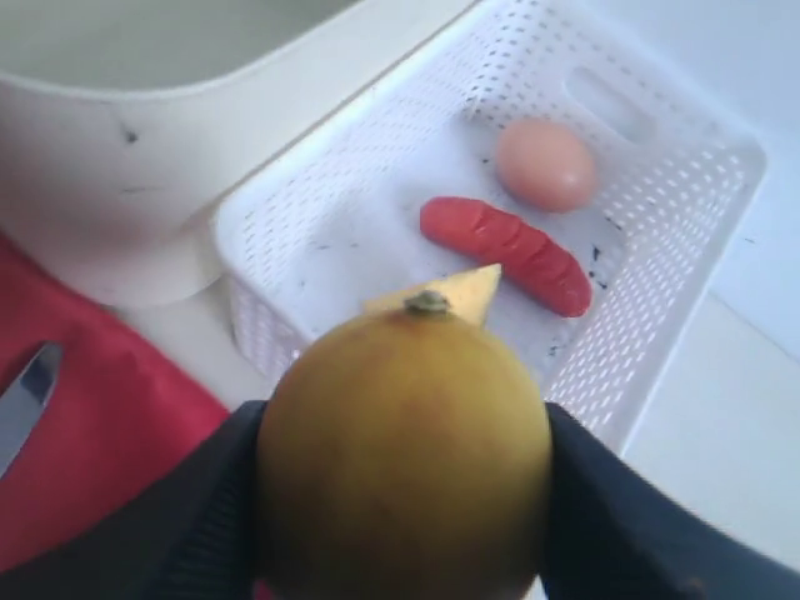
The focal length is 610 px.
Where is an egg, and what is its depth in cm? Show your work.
Pixel: (543, 163)
Opposite edges: (496, 158), (595, 172)
Span in pixels = √((595 − 496)² + (172 − 158)²) = 100 px
Real span ≈ 5.1 cm
Distance = focal length × real span / span in pixels = 610 × 5.1 / 100 = 31.1 cm
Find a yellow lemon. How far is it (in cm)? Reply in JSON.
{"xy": [406, 438], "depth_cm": 8.6}
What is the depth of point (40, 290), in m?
0.242
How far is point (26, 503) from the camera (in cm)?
21.5
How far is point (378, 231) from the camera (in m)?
0.306
